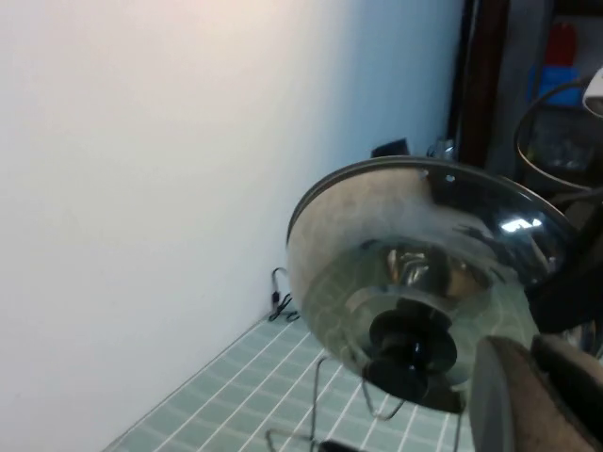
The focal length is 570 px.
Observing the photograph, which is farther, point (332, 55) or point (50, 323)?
point (332, 55)

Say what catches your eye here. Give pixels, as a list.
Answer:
- lid (350, 235)

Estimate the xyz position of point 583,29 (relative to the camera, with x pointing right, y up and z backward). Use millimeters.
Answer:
(805, 577, -1615)

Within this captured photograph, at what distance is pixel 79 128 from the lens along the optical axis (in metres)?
0.56

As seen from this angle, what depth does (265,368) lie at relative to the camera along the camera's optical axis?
911 mm

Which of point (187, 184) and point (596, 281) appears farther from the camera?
point (187, 184)

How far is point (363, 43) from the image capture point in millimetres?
1171

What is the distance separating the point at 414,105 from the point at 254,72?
34.29 inches

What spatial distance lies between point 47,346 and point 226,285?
328 millimetres

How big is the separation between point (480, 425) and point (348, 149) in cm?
113.3

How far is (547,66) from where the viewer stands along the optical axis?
1.68 metres

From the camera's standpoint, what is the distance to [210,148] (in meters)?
0.76

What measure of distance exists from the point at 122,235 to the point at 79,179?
0.302ft

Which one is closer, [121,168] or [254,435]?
[121,168]

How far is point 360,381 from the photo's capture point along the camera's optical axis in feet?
2.87

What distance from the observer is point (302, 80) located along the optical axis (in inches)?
37.97

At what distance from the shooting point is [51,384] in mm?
579

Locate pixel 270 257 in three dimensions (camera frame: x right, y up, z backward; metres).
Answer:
(-0.047, -0.041, -0.979)
